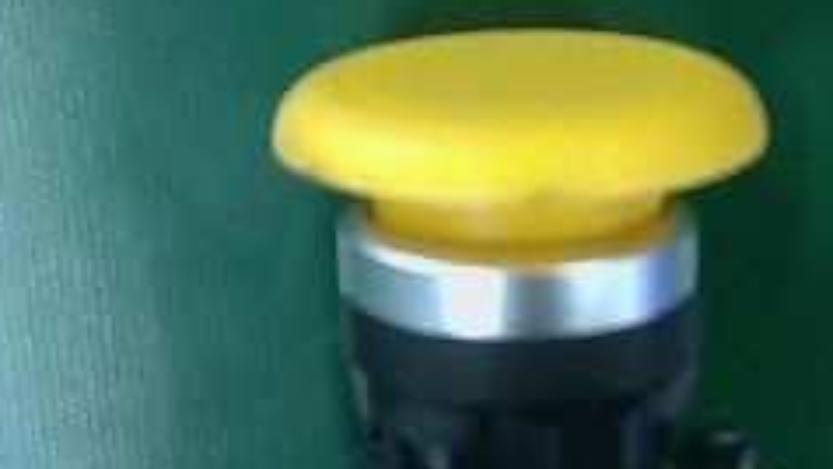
- the yellow-capped button observed depth: 13cm.
- real length of the yellow-capped button: 4cm.
